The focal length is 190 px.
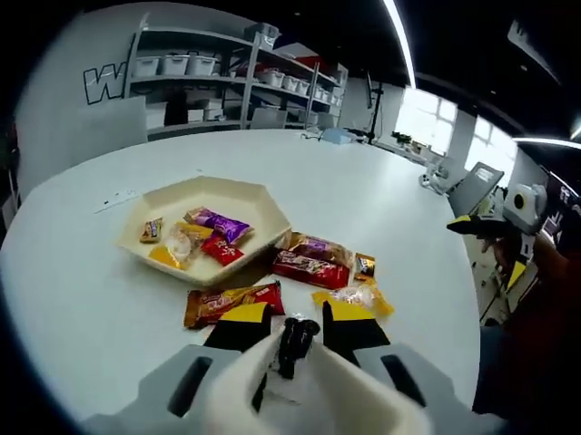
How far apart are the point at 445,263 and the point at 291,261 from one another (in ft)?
0.877

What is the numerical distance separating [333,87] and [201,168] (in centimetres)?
441.6

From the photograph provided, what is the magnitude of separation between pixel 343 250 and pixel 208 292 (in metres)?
0.156

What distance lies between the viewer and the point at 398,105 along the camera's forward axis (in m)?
4.009

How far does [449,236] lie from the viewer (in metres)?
0.331

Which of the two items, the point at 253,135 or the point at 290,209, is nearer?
the point at 290,209

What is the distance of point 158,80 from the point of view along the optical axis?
1.070 m

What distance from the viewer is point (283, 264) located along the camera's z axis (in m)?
0.187

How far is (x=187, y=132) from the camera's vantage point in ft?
6.838

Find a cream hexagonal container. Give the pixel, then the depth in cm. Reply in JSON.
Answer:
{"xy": [247, 188], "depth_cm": 28.6}

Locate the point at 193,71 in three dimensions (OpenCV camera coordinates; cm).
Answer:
(-102.6, -149.6, 131.3)

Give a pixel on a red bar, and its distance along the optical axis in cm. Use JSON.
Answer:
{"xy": [310, 269], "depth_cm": 18.6}

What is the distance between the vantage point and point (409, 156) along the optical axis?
246.1 cm

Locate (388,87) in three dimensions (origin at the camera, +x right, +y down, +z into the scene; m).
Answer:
(2.622, -3.629, 3.931)

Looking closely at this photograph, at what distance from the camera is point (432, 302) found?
7.00 inches

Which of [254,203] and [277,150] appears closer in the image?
[254,203]

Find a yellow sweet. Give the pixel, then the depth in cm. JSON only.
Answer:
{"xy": [359, 297], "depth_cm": 16.2}

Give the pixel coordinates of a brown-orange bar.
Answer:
[231, 304]

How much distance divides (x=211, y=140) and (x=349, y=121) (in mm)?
4987

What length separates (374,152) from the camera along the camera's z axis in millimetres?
1135

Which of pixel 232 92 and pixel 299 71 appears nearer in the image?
pixel 232 92
